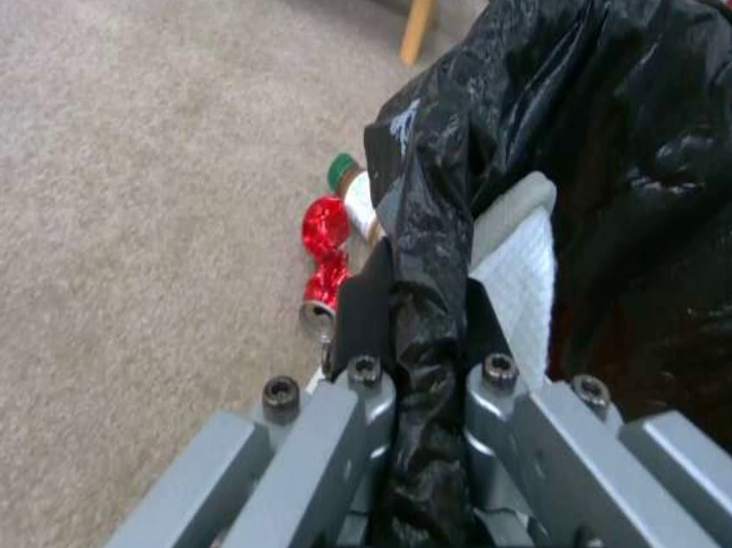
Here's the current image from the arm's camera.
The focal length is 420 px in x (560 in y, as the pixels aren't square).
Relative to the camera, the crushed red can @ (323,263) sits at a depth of 17 inches.
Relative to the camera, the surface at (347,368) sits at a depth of 4 inches.
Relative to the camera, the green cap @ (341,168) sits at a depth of 20 inches.
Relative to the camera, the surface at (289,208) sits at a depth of 20 inches.
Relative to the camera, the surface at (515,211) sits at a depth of 6 inches.
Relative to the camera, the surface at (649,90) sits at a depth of 6 inches.
